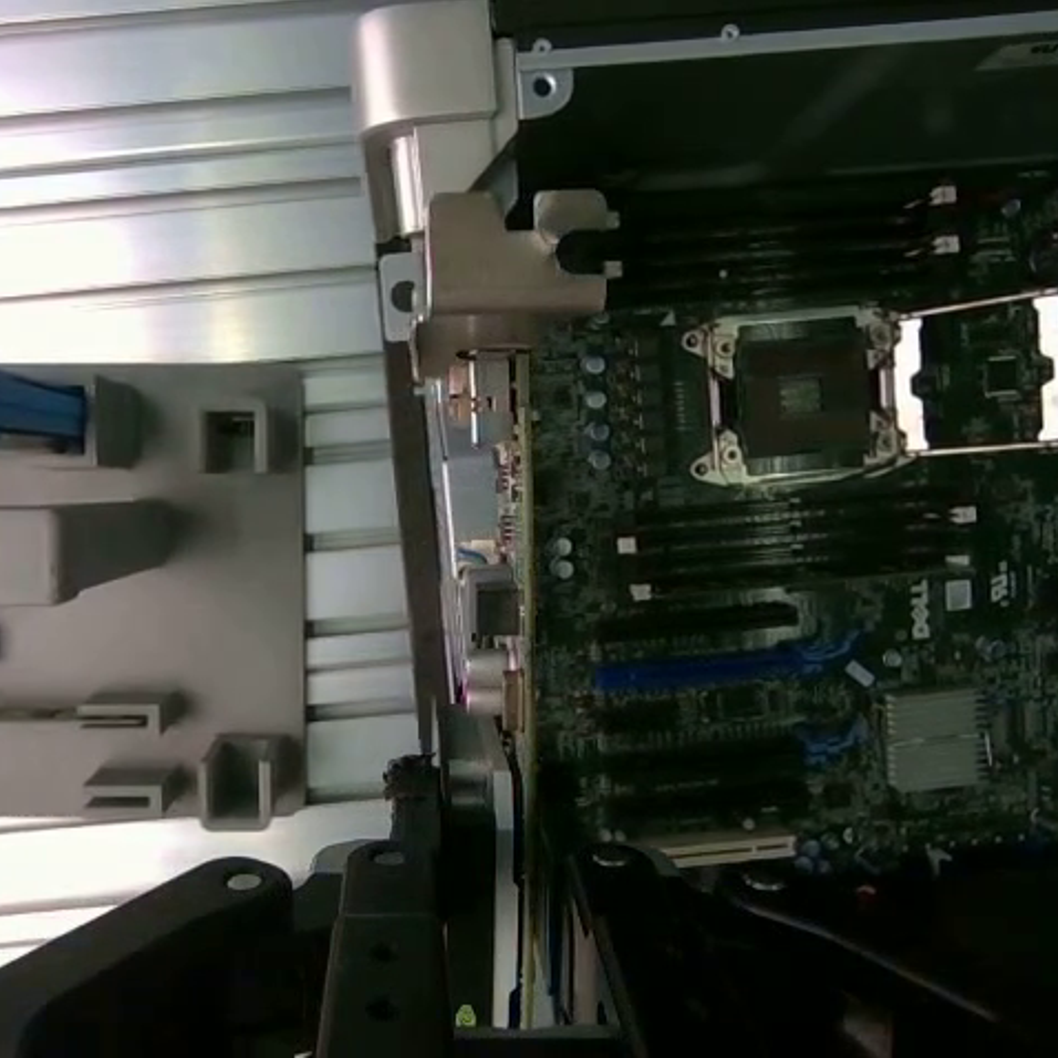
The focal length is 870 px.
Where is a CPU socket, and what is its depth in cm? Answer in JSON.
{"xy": [802, 377], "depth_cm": 37.9}
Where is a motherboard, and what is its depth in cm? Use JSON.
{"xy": [806, 476], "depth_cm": 38.2}
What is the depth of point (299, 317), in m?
0.393
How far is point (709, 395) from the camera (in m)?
0.379
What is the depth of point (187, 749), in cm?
40.0
